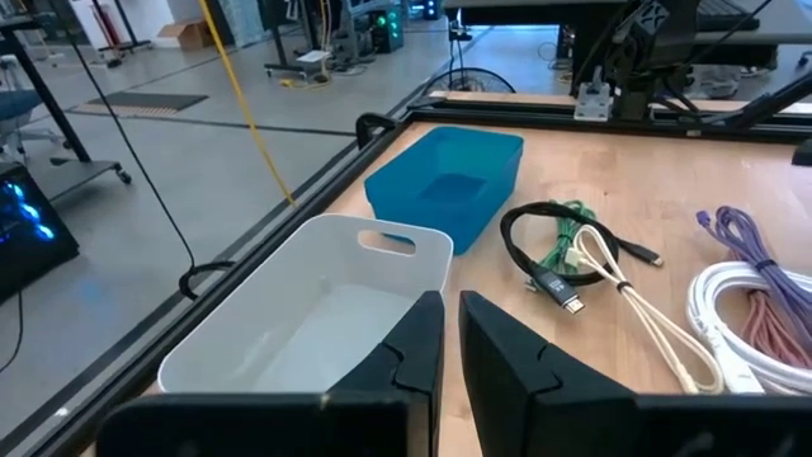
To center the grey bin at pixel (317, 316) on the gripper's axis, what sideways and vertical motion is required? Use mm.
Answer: left by 94 millimetres, then down by 143 millimetres
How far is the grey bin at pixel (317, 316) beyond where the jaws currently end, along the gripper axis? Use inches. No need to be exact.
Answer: 9 inches
